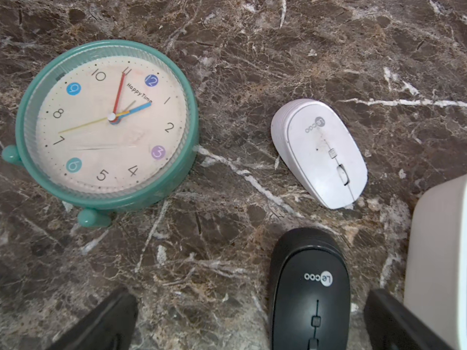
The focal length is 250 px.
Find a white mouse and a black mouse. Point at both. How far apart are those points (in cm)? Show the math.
White mouse: at (318, 149), depth ≈ 20.1 cm
Black mouse: at (308, 275), depth ≈ 17.2 cm
Gap in the image plane ≈ 8.5 cm
Depth gap = 20.1 - 17.2 = 2.9 cm
Distance = √(gap in the image plane² + depth gap²) = √(8.5² + 2.9²) = 9.0 cm
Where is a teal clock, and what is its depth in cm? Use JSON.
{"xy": [107, 120], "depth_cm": 18.7}
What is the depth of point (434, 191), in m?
0.205
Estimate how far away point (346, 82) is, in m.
0.258
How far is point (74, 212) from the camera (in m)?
0.195
